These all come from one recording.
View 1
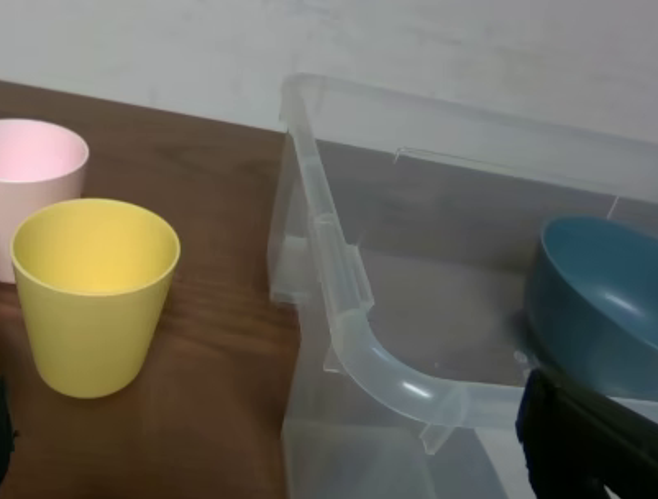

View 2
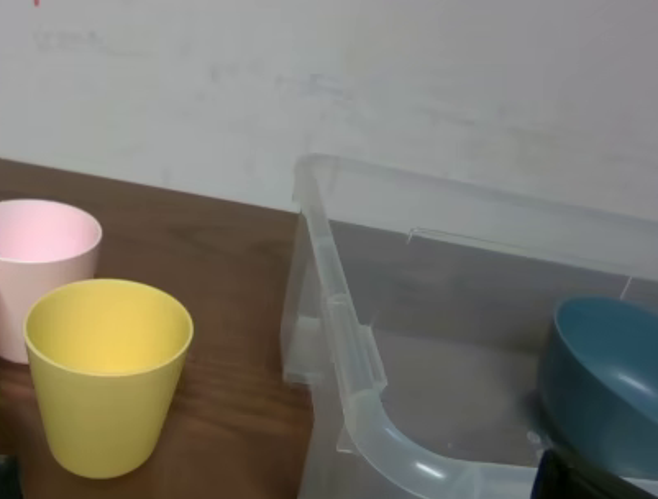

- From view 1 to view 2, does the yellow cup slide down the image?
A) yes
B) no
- A
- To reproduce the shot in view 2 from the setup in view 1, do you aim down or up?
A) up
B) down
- A
